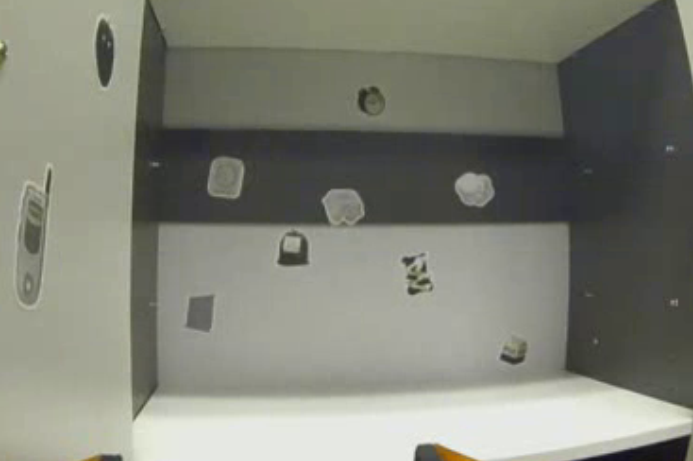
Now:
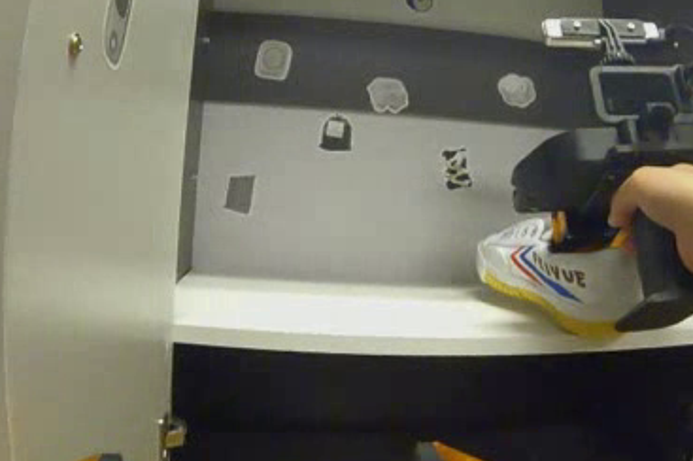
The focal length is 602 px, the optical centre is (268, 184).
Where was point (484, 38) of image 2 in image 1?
[438, 137]
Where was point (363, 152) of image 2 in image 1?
[321, 264]
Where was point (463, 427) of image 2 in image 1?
out of view
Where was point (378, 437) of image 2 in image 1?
out of view
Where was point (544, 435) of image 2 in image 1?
out of view
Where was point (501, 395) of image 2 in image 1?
out of view
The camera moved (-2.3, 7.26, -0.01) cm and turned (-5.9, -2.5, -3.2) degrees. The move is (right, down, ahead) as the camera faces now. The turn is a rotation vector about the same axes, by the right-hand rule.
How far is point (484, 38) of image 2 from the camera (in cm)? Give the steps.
In image 1: (438, 137)
Lens distortion: too large to triangulate
Depth: about 63.8 cm
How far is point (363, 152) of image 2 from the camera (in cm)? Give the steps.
In image 1: (321, 264)
Lens distortion: too large to triangulate
Depth: about 65.5 cm
